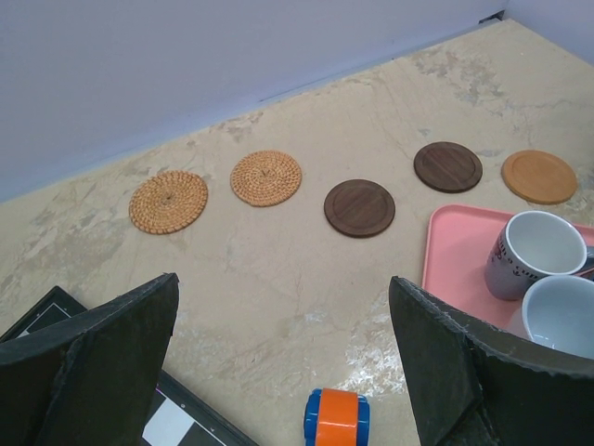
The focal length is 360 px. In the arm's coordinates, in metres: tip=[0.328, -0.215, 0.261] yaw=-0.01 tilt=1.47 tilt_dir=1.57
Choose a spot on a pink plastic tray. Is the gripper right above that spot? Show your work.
Pink plastic tray: at (462, 232)
Spot straight below the gripper: (313, 395)
Gap right in the picture: about 0.183 m
Gap up in the picture: about 0.183 m
Picture right, in the arm's axes = (cos(yaw), sin(yaw)) = (cos(-0.01), sin(-0.01)) = (1.000, -0.010)
Picture up, in the arm's axes = (-sin(yaw), cos(yaw)) = (0.010, 1.000)
Move = gap right * picture right + gap up * picture up = 0.183 * (1.000, -0.010) + 0.183 * (0.010, 1.000) = (0.185, 0.181) m
Target = tip + move = (0.328, -0.215) + (0.185, 0.181) = (0.513, -0.034) m
Length of the move = sqrt(0.185^2 + 0.181^2) = 0.259 m
Lined up (within 0.02 m)? 0.259 >= 0.02, so no
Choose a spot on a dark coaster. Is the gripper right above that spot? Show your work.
Dark coaster: at (359, 209)
Spot straight below the gripper: (313, 395)
Gap right in the picture: about 0.062 m
Gap up in the picture: about 0.221 m
Picture right, in the arm's axes = (cos(yaw), sin(yaw)) = (cos(-0.01), sin(-0.01)) = (1.000, -0.010)
Picture up, in the arm's axes = (-sin(yaw), cos(yaw)) = (0.010, 1.000)
Move = gap right * picture right + gap up * picture up = 0.062 * (1.000, -0.010) + 0.221 * (0.010, 1.000) = (0.064, 0.220) m
Target = tip + move = (0.328, -0.215) + (0.064, 0.220) = (0.392, 0.005) m
Length of the move = sqrt(0.064^2 + 0.220^2) = 0.229 m
Lined up (within 0.02 m)? 0.229 >= 0.02, so no
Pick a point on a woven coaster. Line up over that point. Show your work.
Woven coaster: at (168, 202)
Spot straight below the gripper: (313, 395)
Gap right in the picture: about -0.192 m
Gap up in the picture: about 0.246 m
Picture right, in the arm's axes = (cos(yaw), sin(yaw)) = (cos(-0.01), sin(-0.01)) = (1.000, -0.010)
Picture up, in the arm's axes = (-sin(yaw), cos(yaw)) = (0.010, 1.000)
Move = gap right * picture right + gap up * picture up = -0.192 * (1.000, -0.010) + 0.246 * (0.010, 1.000) = (-0.190, 0.248) m
Target = tip + move = (0.328, -0.215) + (-0.190, 0.248) = (0.138, 0.033) m
Length of the move = sqrt((-0.190)^2 + 0.248^2) = 0.312 m
Lined up already (within 0.02 m)? 0.312 >= 0.02, so no
